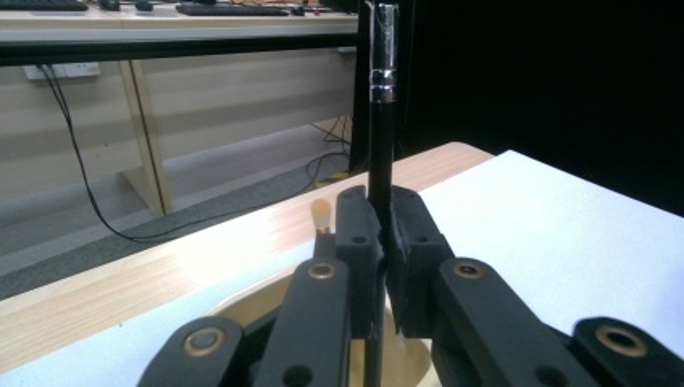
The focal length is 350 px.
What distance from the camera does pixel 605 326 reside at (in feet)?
0.19

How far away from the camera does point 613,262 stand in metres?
0.37

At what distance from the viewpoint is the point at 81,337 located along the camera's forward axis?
268mm

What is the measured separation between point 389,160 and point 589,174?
113.1 centimetres

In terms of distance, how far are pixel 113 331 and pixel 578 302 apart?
0.39 meters

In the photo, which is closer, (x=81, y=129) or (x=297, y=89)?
(x=81, y=129)

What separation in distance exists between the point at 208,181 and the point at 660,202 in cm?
157.1

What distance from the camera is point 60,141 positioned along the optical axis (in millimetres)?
1036

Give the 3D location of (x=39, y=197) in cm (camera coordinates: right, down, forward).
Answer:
(-103.1, 1.4, 117.9)

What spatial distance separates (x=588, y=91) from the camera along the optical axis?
3.054ft

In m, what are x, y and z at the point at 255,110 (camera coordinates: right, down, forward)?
(-0.373, -0.355, 1.493)

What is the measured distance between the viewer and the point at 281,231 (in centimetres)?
39.8

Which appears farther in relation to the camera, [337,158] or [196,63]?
[337,158]

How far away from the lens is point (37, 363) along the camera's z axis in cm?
22.7

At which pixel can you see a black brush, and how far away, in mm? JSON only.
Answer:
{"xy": [383, 131], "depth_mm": 91}

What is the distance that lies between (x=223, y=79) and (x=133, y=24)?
0.36 m

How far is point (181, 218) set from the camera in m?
1.43

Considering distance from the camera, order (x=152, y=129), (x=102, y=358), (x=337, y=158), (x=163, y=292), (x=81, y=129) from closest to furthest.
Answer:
(x=102, y=358)
(x=163, y=292)
(x=81, y=129)
(x=152, y=129)
(x=337, y=158)
